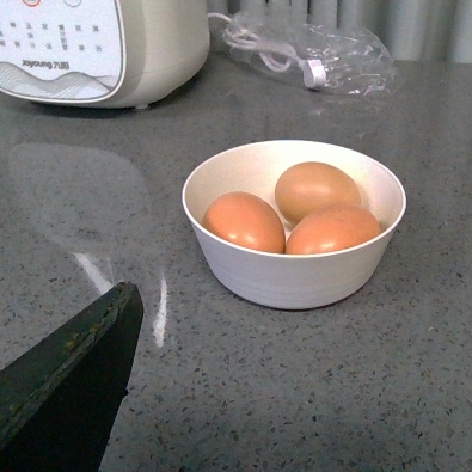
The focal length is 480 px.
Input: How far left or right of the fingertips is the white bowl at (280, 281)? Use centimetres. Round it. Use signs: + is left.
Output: +1
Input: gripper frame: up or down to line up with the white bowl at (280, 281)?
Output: down
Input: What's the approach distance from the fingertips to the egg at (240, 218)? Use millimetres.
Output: 127
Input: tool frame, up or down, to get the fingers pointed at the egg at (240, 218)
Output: down
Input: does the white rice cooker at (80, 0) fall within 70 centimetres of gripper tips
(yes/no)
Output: Yes.
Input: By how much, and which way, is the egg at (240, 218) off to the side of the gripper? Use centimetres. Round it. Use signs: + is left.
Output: +3
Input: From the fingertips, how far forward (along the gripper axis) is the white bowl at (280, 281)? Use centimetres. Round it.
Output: 9
